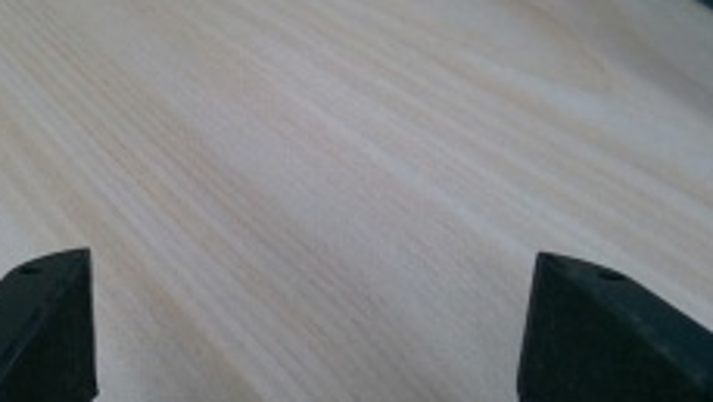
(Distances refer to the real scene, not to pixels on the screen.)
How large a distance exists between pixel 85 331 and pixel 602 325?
0.066 m

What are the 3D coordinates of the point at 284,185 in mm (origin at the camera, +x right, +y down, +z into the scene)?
(-16, -3, 147)

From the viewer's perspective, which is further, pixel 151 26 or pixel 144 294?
pixel 151 26

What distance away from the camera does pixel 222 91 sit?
162 mm

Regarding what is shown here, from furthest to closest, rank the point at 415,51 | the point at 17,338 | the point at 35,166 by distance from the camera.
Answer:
1. the point at 415,51
2. the point at 35,166
3. the point at 17,338

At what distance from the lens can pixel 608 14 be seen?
17.7cm

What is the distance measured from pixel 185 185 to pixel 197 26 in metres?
0.051

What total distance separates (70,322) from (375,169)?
82mm

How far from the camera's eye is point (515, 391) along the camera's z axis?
0.403 ft

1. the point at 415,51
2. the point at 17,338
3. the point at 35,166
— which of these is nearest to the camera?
the point at 17,338

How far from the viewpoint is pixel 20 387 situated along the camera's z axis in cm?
6.5

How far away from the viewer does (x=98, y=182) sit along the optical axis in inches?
5.77

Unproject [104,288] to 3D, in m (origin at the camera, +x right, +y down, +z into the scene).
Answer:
(-0.051, 0.018, 0.131)

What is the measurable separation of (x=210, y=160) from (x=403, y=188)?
0.043m

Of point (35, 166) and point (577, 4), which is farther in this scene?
point (577, 4)

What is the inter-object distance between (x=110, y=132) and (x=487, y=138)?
8.6cm

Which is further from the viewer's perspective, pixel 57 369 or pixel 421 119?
pixel 421 119

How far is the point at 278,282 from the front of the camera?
13.3 cm

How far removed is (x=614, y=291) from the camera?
0.087m

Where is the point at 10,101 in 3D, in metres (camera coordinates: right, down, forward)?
(-0.087, -0.025, 0.160)

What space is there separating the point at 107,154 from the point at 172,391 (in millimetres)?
61

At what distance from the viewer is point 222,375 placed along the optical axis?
0.122 m

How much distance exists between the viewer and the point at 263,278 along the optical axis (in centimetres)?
13.4
